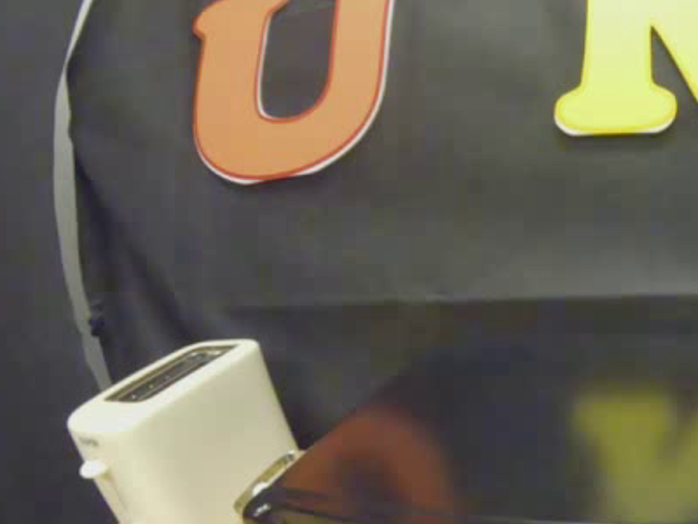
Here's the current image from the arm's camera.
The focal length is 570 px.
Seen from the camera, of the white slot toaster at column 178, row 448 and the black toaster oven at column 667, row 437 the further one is the white slot toaster.
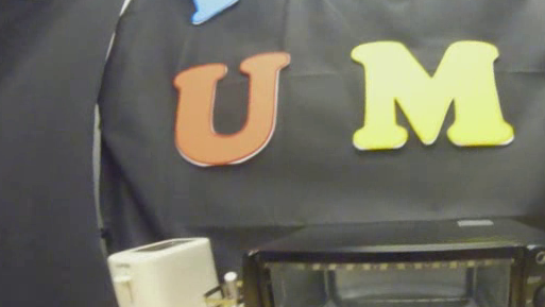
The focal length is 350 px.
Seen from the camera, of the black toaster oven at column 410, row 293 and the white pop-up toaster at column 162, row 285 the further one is the white pop-up toaster.
